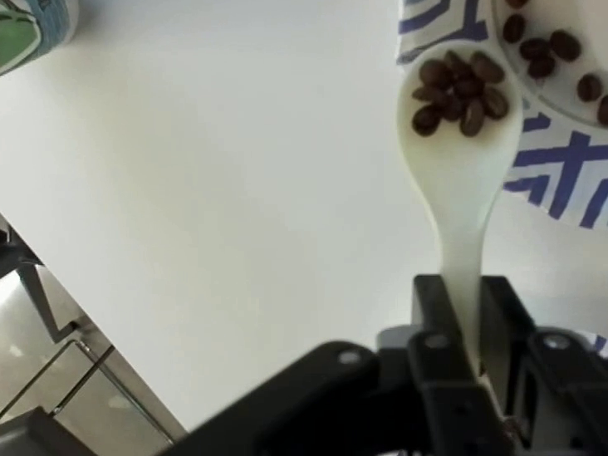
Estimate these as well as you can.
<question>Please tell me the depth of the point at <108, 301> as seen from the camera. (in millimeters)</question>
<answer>424</answer>
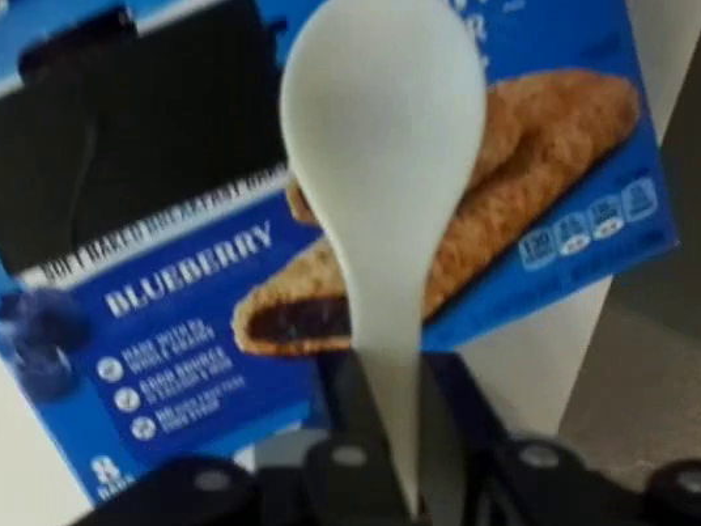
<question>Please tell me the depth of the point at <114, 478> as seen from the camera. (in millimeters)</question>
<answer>281</answer>
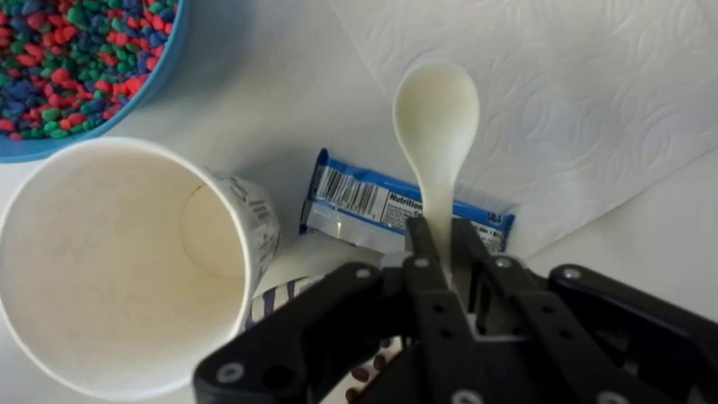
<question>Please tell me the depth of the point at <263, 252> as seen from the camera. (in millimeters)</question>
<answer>176</answer>
